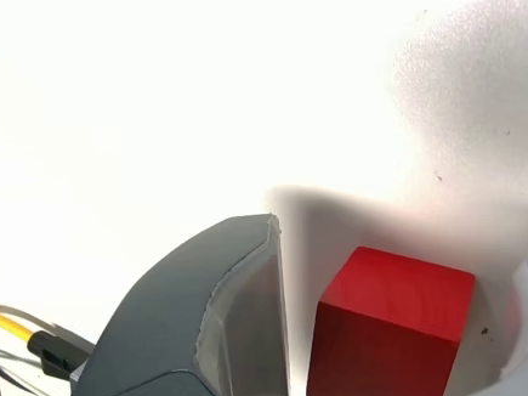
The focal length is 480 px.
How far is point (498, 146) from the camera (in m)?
0.133
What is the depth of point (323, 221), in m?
0.169
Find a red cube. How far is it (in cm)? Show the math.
Location: (391, 311)
Opposite edges: (316, 319), (455, 352)
Apparent size = sqrt((455 - 316)^2 + (352 - 319)^2) = 143 px
True size: about 3.9 cm
Distance from the camera = focal length * true size / apparent size = 480 * 3.9 / 143 = 13.1 cm
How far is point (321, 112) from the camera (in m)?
0.151
